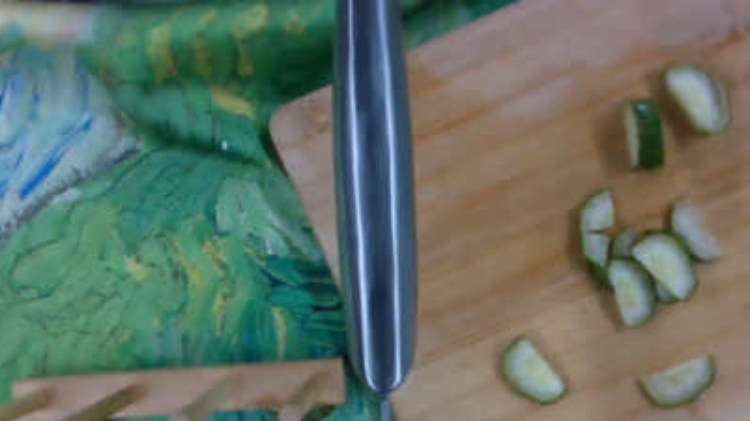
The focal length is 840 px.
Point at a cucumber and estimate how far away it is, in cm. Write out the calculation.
Pixel: (676, 386)
Opposite edges: (649, 397), (714, 372)
Size in the image = √((714 − 649)² + (397 − 372)²) = 70 px
Physical size ≈ 3.3 cm
Depth = focal length × physical size / size in the image = 840 × 3.3 / 70 = 39.6 cm
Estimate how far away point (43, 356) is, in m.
0.418
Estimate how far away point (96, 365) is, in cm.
41.8
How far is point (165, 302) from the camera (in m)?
0.416
